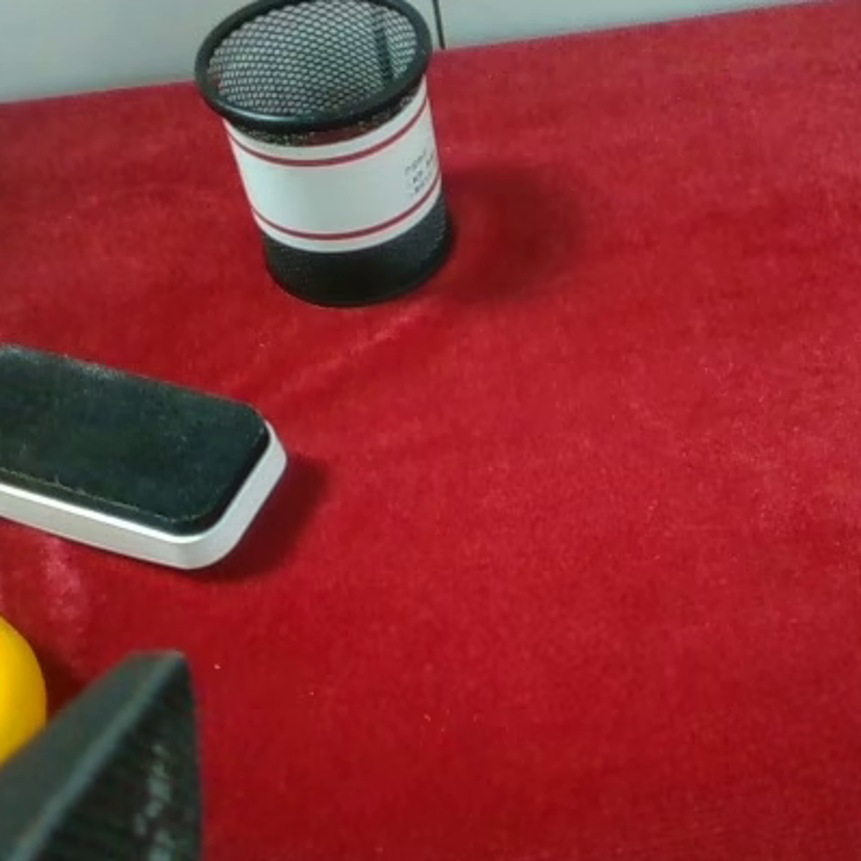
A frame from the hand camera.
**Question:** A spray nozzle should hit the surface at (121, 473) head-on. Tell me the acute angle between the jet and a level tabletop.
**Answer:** about 87 degrees

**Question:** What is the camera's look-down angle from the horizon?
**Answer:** about 50 degrees

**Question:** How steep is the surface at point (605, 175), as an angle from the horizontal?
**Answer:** about 0 degrees

